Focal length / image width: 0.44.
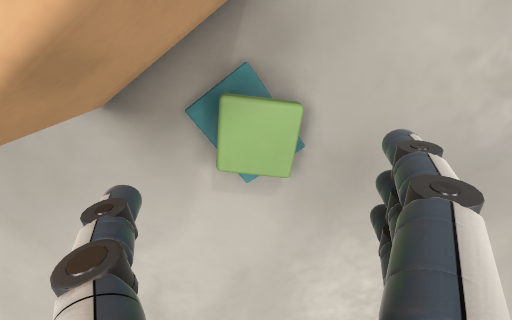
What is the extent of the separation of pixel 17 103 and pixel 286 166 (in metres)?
0.22

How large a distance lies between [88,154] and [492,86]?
48.0 cm

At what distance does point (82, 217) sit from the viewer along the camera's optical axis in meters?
0.11

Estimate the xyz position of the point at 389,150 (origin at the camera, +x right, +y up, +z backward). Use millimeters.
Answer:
(63, 4, -111)

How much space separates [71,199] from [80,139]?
0.10 m

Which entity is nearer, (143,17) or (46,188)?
(143,17)

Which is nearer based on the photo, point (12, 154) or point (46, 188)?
point (12, 154)

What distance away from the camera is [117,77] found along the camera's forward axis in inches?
7.96

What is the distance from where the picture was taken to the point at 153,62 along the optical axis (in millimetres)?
241

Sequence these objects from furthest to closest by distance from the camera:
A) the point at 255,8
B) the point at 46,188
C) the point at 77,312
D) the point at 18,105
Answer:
the point at 46,188
the point at 255,8
the point at 18,105
the point at 77,312

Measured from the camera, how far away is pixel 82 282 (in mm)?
74

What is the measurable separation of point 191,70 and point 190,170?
0.404ft

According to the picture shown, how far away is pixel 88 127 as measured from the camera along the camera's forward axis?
283mm

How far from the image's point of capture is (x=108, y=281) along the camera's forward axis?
0.242ft

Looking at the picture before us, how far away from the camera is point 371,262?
378 millimetres

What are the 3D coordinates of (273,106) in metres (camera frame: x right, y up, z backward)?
(0.018, 0.055, -0.244)

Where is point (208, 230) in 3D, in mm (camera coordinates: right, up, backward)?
(-71, -105, -351)

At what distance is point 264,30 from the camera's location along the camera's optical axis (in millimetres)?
238

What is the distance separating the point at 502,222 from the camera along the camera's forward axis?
1.120 ft

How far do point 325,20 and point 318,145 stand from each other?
13.4 centimetres

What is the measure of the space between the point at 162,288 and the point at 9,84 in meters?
0.40

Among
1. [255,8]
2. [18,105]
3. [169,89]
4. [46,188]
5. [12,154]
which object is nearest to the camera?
[18,105]

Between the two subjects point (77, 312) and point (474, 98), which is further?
point (474, 98)
